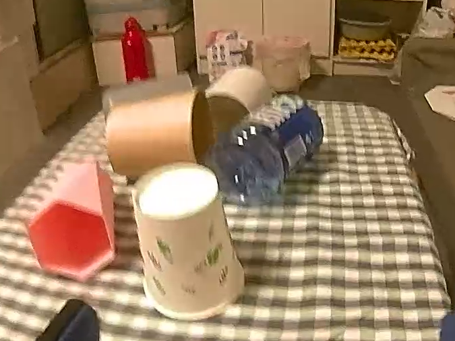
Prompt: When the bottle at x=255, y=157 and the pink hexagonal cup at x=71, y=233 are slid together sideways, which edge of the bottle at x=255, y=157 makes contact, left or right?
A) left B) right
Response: A) left

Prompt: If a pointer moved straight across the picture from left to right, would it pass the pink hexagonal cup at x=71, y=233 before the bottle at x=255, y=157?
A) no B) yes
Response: B) yes

